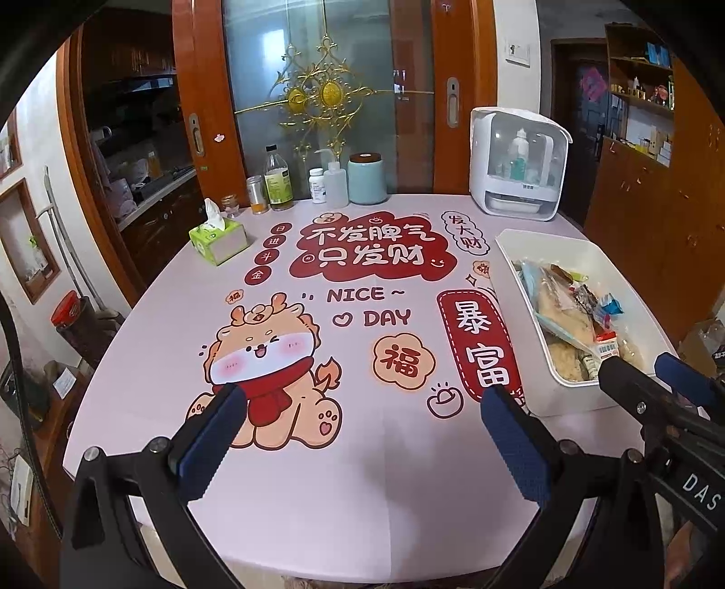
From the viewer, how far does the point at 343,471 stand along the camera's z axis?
253 millimetres

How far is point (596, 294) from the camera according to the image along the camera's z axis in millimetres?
395

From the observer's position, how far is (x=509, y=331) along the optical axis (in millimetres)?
360

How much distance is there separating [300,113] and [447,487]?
2.981ft

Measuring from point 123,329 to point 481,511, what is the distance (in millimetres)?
682

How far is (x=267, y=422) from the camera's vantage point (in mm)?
296

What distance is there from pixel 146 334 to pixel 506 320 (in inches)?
24.73

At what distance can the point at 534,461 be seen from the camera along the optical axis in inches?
2.44

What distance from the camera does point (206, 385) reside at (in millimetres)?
335

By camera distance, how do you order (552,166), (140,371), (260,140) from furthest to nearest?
1. (260,140)
2. (552,166)
3. (140,371)

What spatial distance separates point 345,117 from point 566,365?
0.803m

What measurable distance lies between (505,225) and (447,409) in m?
0.543

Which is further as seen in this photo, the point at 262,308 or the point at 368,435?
the point at 262,308

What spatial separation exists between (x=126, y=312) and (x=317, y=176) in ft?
4.302

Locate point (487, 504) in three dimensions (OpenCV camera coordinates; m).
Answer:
(0.128, 0.199, 0.207)

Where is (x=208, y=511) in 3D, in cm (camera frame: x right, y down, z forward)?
(-16.7, 22.3, 20.9)

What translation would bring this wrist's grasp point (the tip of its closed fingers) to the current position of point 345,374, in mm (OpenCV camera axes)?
(-19, 50, 213)

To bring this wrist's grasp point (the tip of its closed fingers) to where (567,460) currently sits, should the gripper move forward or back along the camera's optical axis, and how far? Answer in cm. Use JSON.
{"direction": "back", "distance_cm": 7.5}

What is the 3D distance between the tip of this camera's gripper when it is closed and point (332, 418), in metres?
0.195

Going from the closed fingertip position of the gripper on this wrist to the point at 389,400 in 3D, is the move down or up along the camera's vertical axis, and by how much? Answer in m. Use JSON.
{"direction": "down", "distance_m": 0.074}

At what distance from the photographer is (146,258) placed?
3.879ft

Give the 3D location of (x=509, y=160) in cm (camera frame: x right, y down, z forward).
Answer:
(38.8, -38.3, 57.7)

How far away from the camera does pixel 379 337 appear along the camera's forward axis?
1.268ft

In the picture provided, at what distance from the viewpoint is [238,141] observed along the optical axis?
2.274 ft

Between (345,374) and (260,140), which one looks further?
(260,140)

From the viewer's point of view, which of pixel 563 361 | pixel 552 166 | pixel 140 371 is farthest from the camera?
pixel 552 166

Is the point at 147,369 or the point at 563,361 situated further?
the point at 147,369
